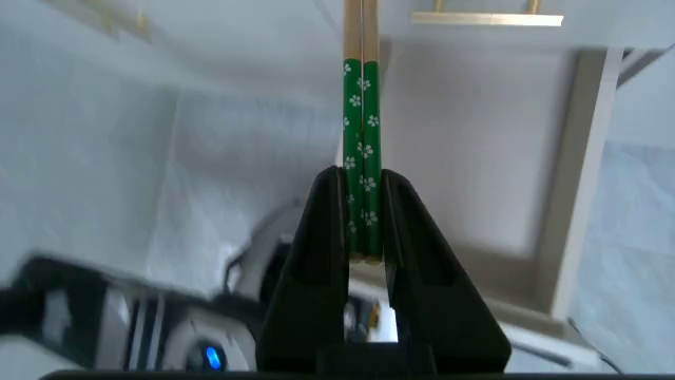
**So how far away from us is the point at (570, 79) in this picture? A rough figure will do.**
22 inches

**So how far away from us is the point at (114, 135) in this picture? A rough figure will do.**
43 inches

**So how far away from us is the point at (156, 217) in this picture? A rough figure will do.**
52 inches

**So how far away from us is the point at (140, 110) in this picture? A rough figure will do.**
45 inches

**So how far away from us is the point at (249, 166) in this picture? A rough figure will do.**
47 inches

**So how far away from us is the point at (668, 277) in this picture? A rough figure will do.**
31 inches

